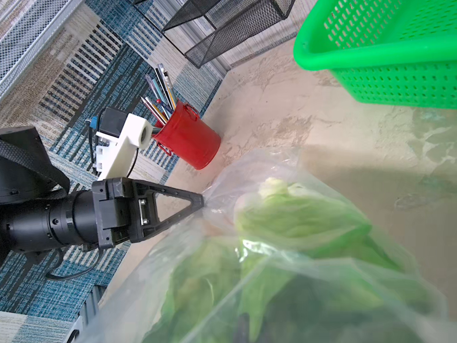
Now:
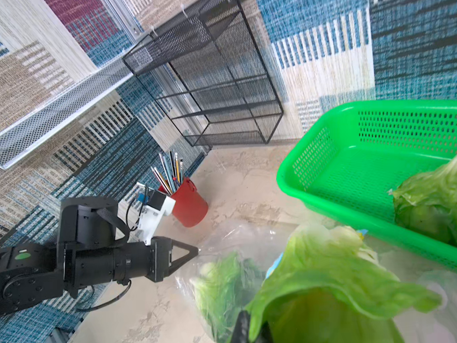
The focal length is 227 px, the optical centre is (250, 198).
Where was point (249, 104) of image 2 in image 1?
out of view
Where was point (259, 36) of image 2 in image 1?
out of view
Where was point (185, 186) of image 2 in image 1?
[183, 114]
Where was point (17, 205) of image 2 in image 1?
hidden
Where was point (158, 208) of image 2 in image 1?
[117, 134]
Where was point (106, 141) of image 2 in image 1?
[96, 80]
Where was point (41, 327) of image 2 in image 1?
[80, 285]
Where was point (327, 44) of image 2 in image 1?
out of view
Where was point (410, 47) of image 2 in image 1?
out of view
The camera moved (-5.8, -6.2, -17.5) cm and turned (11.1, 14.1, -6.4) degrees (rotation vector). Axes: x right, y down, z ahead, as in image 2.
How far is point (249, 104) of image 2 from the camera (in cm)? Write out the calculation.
In image 1: out of view, so can't triangulate
Depth: about 68.3 cm
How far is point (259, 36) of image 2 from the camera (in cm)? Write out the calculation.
In image 1: out of view, so can't triangulate
Depth: about 54.8 cm
